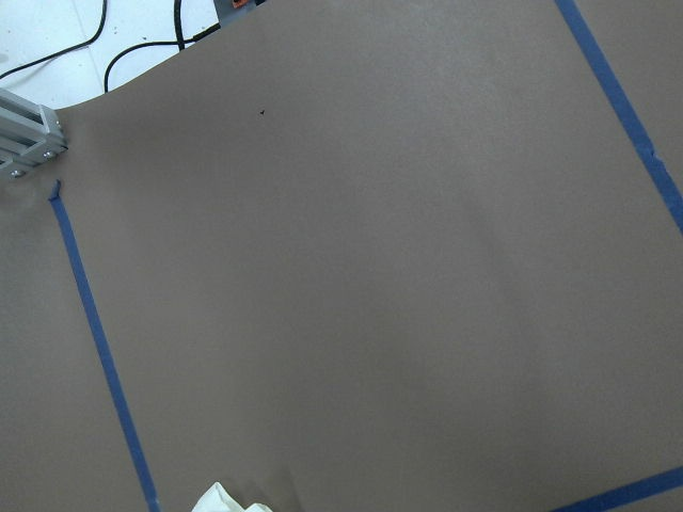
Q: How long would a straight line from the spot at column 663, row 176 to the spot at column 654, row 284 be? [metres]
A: approx 0.066 metres
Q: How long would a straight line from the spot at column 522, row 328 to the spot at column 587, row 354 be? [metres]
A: approx 0.040 metres
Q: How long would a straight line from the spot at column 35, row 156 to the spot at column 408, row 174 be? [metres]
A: approx 0.291 metres
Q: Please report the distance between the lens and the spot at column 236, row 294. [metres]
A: Depth: 0.356 metres.
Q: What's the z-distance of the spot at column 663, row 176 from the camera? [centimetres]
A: 29.8 centimetres from the camera.
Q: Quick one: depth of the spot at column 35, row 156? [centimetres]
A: That's 38.6 centimetres.
